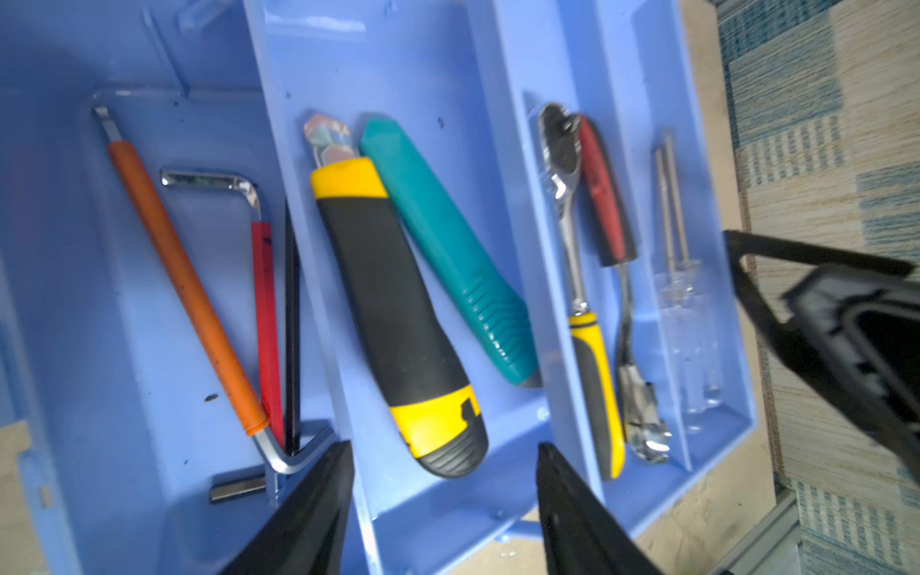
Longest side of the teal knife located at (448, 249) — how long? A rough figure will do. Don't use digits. Fourteen centimetres.
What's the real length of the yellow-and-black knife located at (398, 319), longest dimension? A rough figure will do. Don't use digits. Sixteen centimetres.
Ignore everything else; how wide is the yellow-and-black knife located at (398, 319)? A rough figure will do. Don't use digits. Three centimetres.
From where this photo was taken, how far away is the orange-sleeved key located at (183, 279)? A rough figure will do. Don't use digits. Eighteen centimetres.
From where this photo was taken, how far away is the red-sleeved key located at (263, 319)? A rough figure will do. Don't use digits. Nineteen centimetres.
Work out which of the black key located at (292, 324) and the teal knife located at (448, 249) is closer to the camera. The teal knife.
